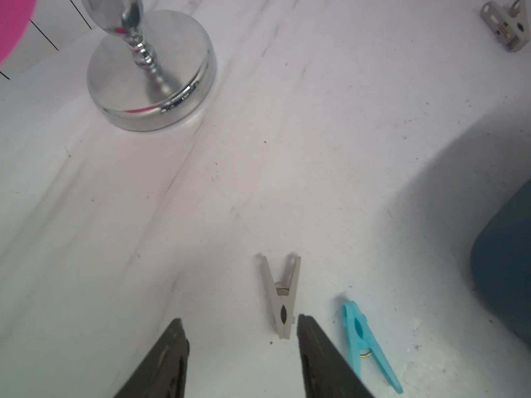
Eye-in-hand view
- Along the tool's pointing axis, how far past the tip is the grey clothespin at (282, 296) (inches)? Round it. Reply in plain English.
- The forward distance from the fingertips along the gripper's axis to the grey clothespin at (282, 296) is 2 inches.
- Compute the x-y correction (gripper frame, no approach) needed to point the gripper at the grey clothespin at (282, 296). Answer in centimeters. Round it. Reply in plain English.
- The sideways and vertical offset from the gripper's axis to the grey clothespin at (282, 296) is 4 centimeters to the right and 5 centimeters down.
